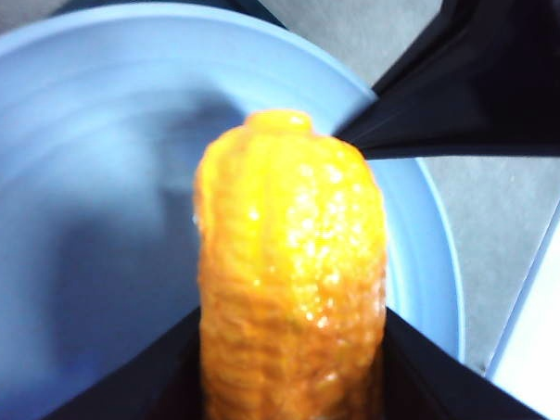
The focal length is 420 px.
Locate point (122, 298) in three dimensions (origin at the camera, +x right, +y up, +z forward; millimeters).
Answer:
(-56, -31, 152)

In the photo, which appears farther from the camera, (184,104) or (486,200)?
(486,200)

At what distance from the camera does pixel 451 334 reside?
0.170 metres

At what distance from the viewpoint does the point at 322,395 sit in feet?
0.259

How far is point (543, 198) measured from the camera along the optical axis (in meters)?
0.350

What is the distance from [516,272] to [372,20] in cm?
22.6

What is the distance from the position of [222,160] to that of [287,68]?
0.074 meters

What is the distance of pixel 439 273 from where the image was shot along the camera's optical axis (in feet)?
0.581

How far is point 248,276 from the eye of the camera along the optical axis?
0.262ft

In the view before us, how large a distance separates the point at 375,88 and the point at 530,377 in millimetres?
278

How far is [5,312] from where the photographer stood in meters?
0.129

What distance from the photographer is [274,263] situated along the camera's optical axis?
79 mm

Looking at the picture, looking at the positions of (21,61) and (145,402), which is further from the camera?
(21,61)

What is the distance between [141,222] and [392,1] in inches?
11.15

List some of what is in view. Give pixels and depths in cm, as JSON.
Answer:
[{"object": "corn", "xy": [290, 279], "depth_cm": 7.8}, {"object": "blue plate", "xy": [91, 186], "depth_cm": 14.6}]

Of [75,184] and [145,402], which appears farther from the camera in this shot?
[75,184]

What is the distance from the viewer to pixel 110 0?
257 millimetres

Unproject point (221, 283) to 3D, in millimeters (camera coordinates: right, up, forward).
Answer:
(-11, -14, 82)
